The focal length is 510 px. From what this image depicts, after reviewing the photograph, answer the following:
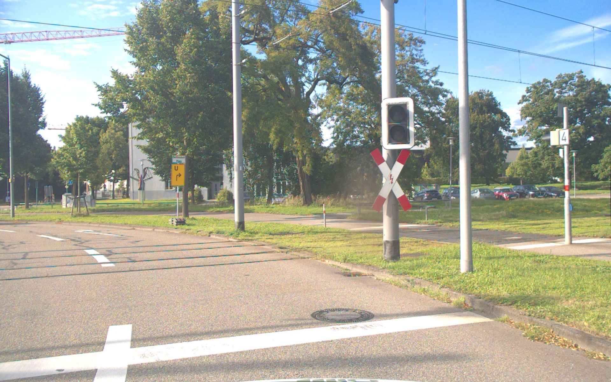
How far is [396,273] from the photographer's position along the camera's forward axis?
8809 millimetres

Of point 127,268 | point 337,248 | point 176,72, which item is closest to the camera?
point 127,268

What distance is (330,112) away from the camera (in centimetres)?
3721

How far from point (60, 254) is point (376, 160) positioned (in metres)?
8.29

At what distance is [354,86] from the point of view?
36855 mm

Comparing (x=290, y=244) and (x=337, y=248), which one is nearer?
(x=337, y=248)

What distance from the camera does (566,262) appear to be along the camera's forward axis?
982 cm

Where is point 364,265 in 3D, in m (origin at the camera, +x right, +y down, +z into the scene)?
(1.06, 1.44, 10.05)

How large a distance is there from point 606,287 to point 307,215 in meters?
20.8

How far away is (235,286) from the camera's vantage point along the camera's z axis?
8.49 m

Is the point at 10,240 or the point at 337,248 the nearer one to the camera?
the point at 337,248

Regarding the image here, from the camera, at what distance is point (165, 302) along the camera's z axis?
7.17 meters

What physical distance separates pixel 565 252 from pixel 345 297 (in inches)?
266

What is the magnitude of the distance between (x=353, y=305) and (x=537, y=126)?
231ft

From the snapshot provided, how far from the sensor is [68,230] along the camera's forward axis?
881 inches

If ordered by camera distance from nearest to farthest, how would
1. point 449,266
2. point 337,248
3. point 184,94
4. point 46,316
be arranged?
point 46,316
point 449,266
point 337,248
point 184,94

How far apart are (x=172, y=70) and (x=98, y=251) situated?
1134cm

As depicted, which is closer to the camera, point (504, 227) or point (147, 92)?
point (504, 227)

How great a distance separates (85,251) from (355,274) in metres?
7.67

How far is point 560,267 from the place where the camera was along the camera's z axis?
8.95m

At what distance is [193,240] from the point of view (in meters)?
16.5

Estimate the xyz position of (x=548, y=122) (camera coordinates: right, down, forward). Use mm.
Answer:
(33159, -8698, 71533)

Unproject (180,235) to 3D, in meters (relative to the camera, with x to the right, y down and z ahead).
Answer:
(-4.68, 1.64, 18.55)
